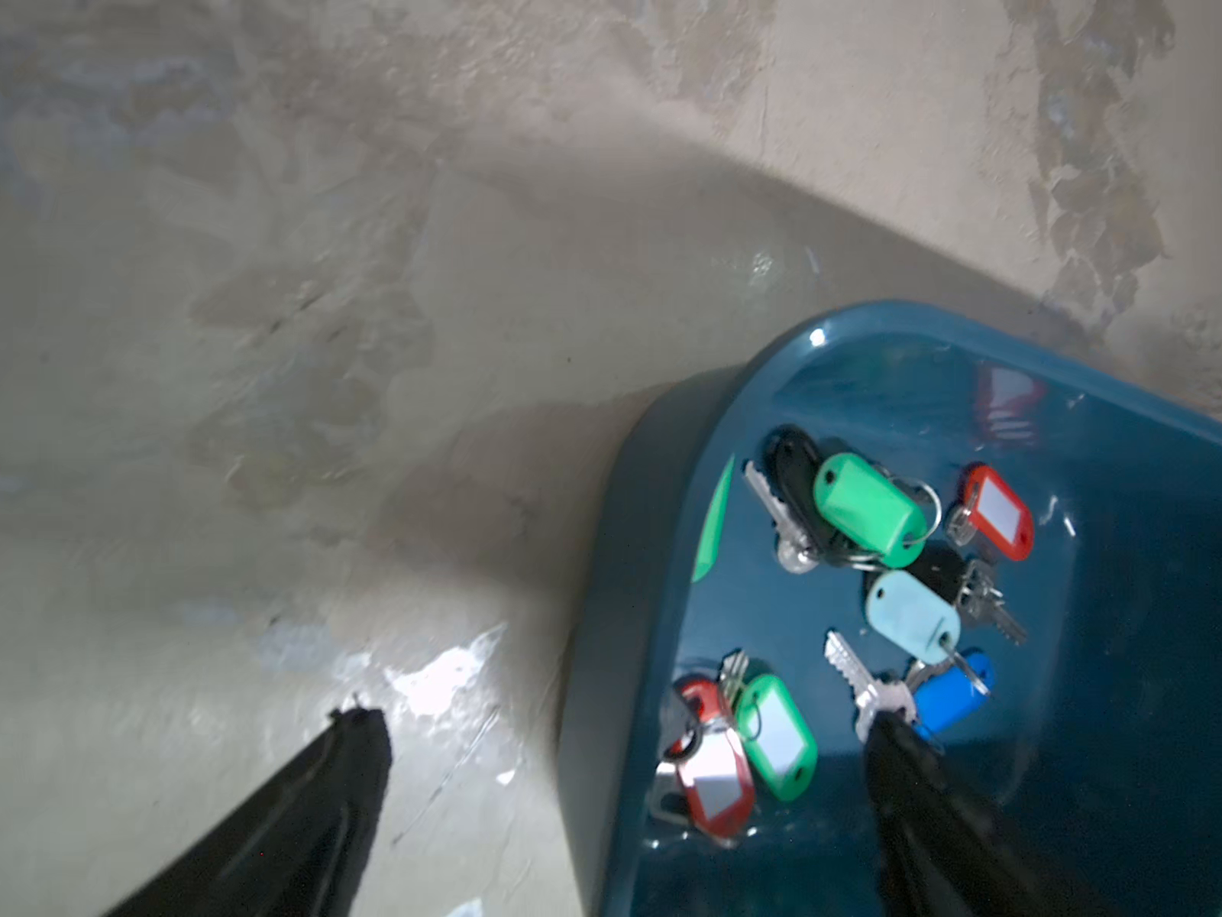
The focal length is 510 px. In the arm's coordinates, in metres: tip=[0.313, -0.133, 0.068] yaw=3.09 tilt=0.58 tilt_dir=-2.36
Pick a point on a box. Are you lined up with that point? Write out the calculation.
Box: at (1184, 571)
Spot straight below the gripper: (552, 629)
Error right in the image ≈ 0.236 m
Error up in the image ≈ -0.002 m
Image right, in the arm's axes = (cos(yaw), sin(yaw)) = (cos(3.09), sin(3.09)) = (-0.999, 0.052)
Image up, in the arm's axes = (-sin(yaw), cos(yaw)) = (-0.052, -0.999)
Move = error right × image right + error up × image up = 0.236 × (-0.999, 0.052) + (-0.002) × (-0.052, -0.999) = (-0.236, 0.014) m
New position = tip + move = (0.313, -0.133) + (-0.236, 0.014) = (0.077, -0.119) m
Length of the move = √((-0.236)² + 0.014²) = 0.236 m
Lined up (within 0.02 m)? 0.236 ≥ 0.02, so no
